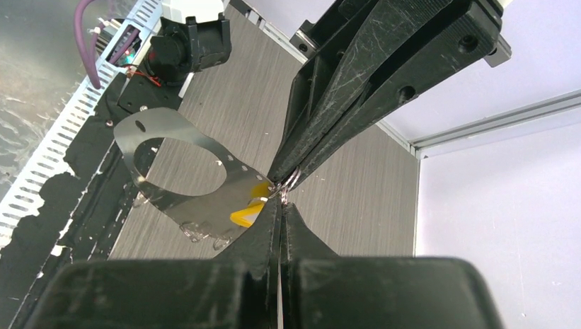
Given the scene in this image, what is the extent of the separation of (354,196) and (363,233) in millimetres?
89

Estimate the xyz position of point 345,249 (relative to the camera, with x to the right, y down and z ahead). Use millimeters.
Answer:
(122, 188, 675)

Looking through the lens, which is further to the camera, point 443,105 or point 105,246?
point 443,105

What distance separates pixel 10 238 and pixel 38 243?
26 mm

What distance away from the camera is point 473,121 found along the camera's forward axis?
88.1cm

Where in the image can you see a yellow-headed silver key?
[245, 216]

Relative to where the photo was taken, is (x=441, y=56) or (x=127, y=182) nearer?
(x=441, y=56)

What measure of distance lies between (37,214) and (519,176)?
0.957 metres

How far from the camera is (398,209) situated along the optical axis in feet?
2.760

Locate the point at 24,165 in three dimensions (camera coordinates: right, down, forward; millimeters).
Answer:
(-318, 2, 359)

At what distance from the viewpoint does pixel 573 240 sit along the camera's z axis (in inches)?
24.65

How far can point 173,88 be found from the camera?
0.496 m

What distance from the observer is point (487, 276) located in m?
0.706

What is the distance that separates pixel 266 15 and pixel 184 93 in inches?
13.11

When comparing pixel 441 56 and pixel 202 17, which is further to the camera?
pixel 202 17

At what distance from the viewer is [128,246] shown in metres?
0.412

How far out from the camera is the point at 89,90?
422 millimetres

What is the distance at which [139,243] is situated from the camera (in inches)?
16.54
